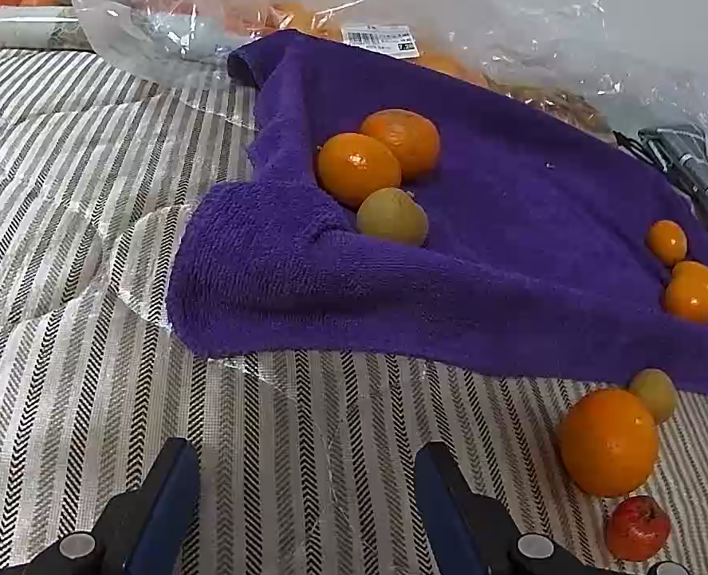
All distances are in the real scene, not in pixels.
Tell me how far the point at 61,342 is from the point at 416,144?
176mm

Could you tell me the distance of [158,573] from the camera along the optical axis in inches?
2.89

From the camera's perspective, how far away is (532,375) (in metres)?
0.18

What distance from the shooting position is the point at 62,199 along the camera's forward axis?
170mm

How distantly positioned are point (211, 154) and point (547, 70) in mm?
324

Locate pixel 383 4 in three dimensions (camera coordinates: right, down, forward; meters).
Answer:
(0.028, -0.228, 0.347)

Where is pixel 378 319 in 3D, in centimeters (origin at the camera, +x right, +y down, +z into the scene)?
(0.8, 1.0, 15.4)

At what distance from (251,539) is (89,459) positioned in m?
0.05

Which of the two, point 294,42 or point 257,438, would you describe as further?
point 294,42

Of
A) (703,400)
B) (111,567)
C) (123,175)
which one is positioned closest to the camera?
(111,567)

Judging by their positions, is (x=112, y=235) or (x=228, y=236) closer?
(x=228, y=236)

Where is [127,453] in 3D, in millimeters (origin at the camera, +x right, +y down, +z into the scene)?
(-58, 43, 112)

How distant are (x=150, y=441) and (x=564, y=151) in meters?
0.35

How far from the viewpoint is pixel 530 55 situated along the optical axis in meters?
0.39

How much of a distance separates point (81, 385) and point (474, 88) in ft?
1.00

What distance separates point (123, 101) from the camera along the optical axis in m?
0.23

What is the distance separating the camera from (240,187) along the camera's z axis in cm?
13.7

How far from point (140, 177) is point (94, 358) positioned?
0.312 ft

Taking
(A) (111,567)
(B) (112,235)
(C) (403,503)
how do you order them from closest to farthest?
(A) (111,567)
(C) (403,503)
(B) (112,235)

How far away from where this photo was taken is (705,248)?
30.6 centimetres

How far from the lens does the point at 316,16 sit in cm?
33.2

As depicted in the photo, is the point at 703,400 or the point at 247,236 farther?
the point at 703,400

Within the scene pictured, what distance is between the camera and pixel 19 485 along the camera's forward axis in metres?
0.09
